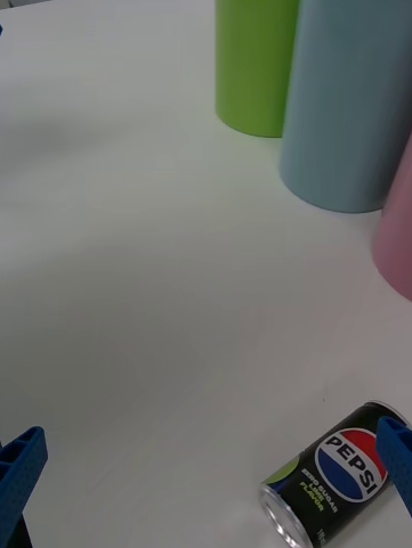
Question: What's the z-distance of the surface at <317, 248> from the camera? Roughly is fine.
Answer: The depth is 47 cm.

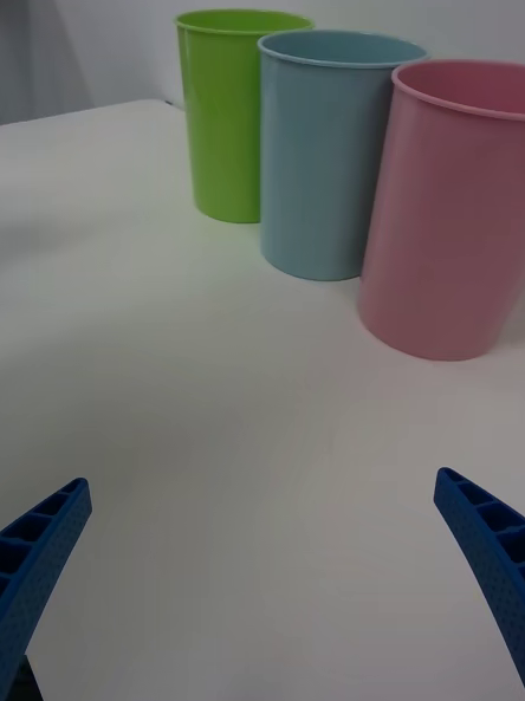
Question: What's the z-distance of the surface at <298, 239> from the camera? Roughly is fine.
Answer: The depth is 51 cm.

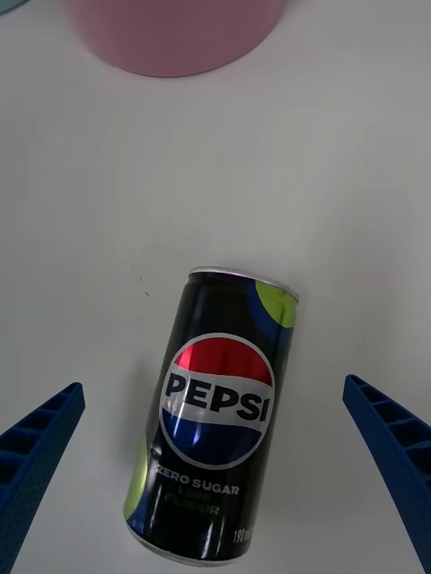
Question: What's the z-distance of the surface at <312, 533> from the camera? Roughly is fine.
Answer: The depth is 16 cm.

